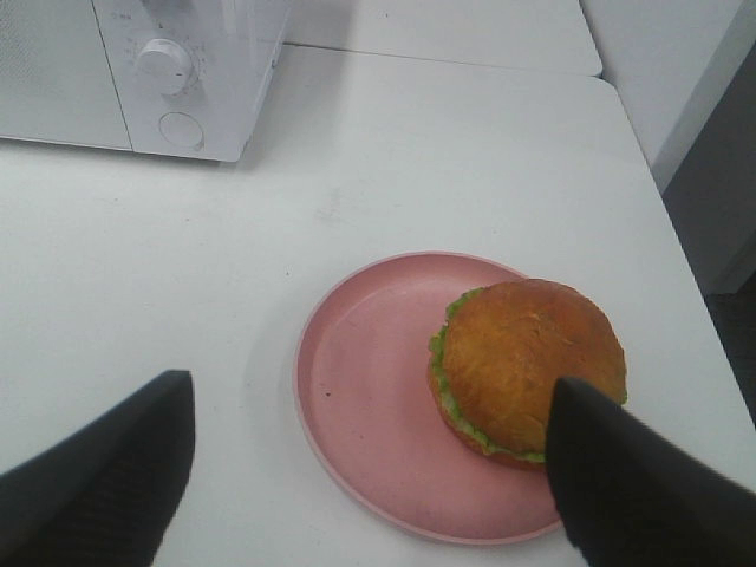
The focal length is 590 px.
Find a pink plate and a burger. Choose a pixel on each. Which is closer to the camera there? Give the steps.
Pink plate: at (356, 403), depth ~ 38.2 cm
Burger: at (526, 360), depth ~ 30.5 cm
Comparison: 30.5 < 38.2
Answer: burger
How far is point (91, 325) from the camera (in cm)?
41.4
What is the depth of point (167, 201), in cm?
50.0
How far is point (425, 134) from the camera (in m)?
0.588
